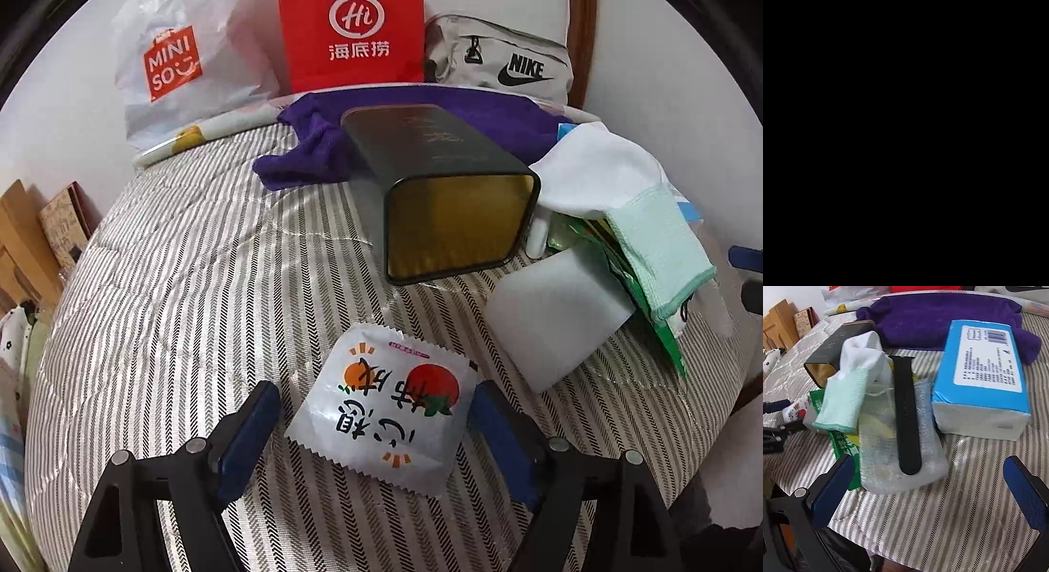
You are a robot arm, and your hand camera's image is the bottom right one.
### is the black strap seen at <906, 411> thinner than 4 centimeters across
Yes.

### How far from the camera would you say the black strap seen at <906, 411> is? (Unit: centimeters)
Approximately 16.6 centimeters.

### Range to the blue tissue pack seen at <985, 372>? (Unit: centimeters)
Approximately 16.1 centimeters.

